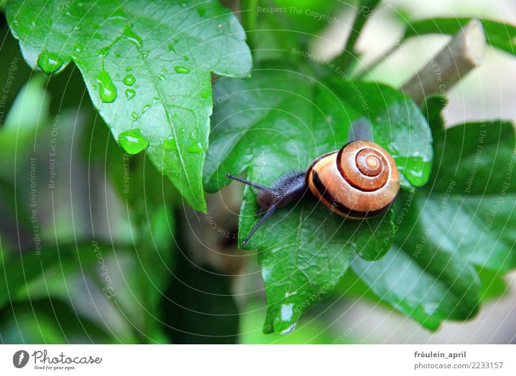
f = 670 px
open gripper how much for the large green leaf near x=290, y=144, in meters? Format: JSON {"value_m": 0.06}
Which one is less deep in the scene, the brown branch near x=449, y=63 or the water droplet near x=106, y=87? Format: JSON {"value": "water droplet"}
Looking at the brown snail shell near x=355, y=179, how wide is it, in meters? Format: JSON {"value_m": 0.02}
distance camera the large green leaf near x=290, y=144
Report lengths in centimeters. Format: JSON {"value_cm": 15}
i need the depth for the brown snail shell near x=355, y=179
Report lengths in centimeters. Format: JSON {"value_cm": 16}
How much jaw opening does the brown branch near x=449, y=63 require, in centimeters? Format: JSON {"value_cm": 1}
